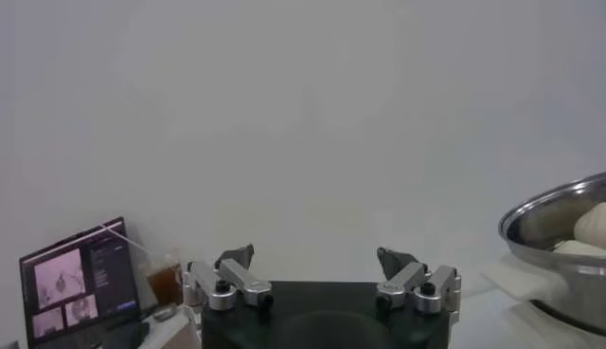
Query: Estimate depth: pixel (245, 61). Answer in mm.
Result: 734 mm.
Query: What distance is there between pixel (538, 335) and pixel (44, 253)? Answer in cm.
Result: About 110.6 cm.
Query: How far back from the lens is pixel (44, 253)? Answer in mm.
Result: It's 855 mm away.
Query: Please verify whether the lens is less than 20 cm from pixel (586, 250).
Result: no
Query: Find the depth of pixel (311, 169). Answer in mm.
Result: About 730 mm from the camera.
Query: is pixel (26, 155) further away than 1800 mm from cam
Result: no
